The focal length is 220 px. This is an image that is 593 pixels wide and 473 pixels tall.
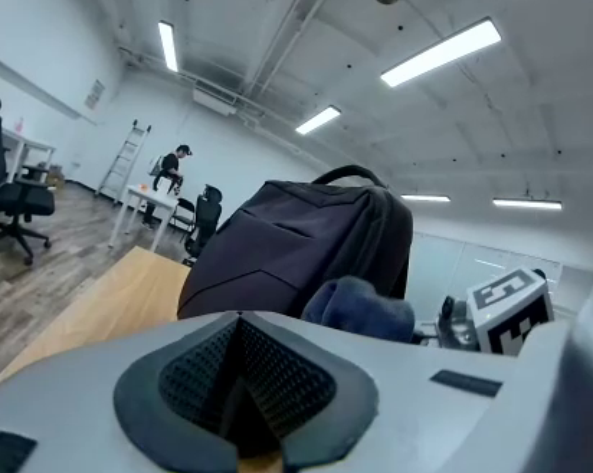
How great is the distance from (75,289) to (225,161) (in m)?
3.851

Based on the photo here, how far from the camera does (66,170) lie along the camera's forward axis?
2633 millimetres

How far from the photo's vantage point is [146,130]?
349.2cm

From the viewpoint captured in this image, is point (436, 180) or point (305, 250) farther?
point (436, 180)

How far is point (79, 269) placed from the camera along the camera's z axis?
1.294m

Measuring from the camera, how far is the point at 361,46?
7.725 feet

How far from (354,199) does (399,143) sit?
5.158 metres

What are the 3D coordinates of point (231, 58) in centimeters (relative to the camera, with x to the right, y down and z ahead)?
(-100.8, -320.4, 300.8)

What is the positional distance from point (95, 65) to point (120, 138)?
1.617 meters

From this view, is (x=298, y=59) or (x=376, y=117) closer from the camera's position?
(x=298, y=59)

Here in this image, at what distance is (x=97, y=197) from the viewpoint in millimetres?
3104

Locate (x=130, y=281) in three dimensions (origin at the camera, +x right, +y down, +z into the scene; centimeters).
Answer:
(-43.0, 13.5, 47.0)

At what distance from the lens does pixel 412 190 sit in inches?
234.10

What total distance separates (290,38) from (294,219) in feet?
11.329

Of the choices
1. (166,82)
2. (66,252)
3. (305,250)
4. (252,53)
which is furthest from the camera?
(166,82)

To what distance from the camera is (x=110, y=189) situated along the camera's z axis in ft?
11.018

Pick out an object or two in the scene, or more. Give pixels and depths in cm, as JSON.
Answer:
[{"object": "backpack", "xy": [308, 235], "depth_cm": 27.6}]

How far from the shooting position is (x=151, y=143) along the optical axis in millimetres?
3619
